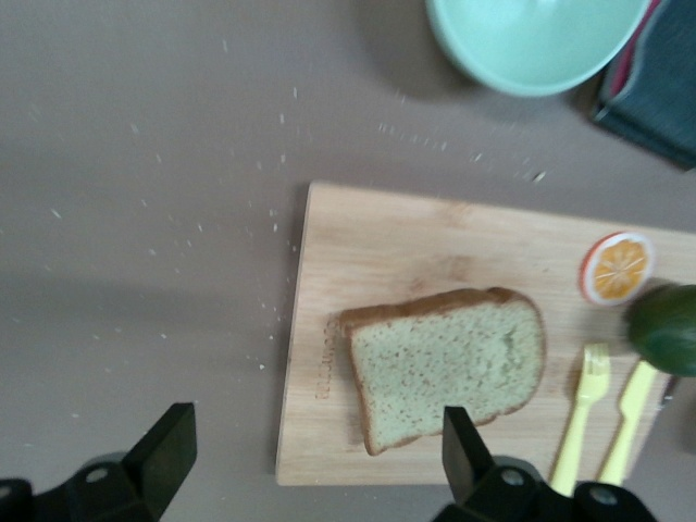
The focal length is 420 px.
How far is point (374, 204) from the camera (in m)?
0.269
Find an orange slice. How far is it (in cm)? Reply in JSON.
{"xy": [616, 265], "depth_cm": 30.5}
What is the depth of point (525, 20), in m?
0.246
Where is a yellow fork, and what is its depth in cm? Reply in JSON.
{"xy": [579, 409], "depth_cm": 34.5}
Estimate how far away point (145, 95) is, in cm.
24.0
